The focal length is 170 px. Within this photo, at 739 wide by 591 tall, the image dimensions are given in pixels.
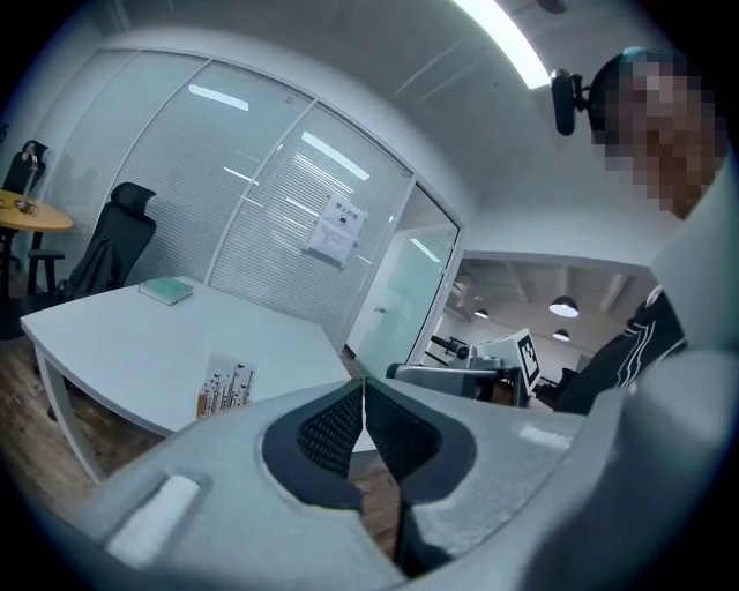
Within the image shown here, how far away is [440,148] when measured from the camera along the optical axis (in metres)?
1.680

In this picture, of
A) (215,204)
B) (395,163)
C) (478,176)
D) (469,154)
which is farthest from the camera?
(478,176)

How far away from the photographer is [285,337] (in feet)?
2.631

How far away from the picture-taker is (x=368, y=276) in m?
1.489

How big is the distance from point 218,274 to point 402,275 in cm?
209.1

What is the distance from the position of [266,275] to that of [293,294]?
240mm

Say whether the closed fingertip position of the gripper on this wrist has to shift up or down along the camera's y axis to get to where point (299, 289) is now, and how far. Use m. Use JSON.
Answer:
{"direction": "up", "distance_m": 0.084}

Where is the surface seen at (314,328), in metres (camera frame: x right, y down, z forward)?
(-0.355, 0.240, 1.153)

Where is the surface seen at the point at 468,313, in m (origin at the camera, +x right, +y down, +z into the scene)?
(3.295, 0.652, 5.175)

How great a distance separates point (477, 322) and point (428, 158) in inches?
207.98

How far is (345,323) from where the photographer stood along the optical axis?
4.765 ft

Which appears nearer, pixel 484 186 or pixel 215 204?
pixel 215 204

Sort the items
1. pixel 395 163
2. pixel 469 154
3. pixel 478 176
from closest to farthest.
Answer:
1. pixel 395 163
2. pixel 469 154
3. pixel 478 176

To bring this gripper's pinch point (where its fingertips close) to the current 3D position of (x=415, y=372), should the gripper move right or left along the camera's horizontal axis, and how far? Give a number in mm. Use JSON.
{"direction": "right", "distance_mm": 28}

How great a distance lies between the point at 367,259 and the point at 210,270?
1.172m

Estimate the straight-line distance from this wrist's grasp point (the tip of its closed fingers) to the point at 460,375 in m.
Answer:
0.070

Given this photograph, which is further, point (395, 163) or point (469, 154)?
point (469, 154)

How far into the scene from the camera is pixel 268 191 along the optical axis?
1.015 m

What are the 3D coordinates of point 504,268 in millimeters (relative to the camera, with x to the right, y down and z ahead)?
(3579, -653, 3840)

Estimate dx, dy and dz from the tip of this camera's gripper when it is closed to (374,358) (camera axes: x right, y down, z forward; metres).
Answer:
(0.103, 0.850, 2.216)

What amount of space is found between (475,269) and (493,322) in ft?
6.205

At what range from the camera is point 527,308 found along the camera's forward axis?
13.752ft

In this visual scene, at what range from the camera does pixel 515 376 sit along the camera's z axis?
0.415ft

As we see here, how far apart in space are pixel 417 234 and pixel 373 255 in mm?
1039

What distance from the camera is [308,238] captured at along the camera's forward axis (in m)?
1.208

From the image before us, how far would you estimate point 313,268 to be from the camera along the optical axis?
1.259 m
